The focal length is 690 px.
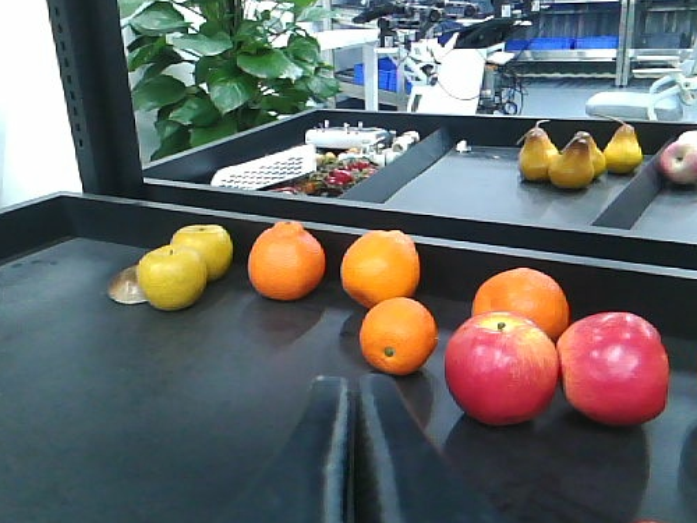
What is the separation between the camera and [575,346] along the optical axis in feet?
1.843

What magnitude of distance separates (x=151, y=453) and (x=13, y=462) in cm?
11.0

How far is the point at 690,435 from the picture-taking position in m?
0.566

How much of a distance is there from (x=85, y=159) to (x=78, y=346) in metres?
0.431

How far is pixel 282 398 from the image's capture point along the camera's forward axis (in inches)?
25.25

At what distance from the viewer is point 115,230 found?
1057 millimetres

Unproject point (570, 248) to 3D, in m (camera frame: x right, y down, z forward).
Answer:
(0.270, -0.015, 0.842)

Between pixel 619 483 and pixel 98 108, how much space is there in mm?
888

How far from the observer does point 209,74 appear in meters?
2.401

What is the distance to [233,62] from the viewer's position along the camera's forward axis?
2.415 metres

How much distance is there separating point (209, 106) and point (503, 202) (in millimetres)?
1560

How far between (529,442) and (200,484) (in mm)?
263

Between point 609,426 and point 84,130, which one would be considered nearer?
point 609,426

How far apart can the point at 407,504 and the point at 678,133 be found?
1.453 metres

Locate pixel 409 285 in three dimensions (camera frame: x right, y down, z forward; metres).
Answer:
(0.068, 0.027, 0.772)

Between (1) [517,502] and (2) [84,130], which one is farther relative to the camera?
(2) [84,130]

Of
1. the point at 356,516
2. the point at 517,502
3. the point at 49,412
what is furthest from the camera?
the point at 49,412

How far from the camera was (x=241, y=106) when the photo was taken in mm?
2477

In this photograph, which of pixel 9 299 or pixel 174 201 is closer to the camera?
pixel 9 299

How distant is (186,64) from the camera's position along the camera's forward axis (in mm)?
2634

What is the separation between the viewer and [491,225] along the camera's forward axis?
0.885 m

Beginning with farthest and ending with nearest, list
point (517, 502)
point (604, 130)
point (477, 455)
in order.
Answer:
point (604, 130) → point (477, 455) → point (517, 502)

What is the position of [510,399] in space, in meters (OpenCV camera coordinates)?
(0.129, 0.110, 0.551)
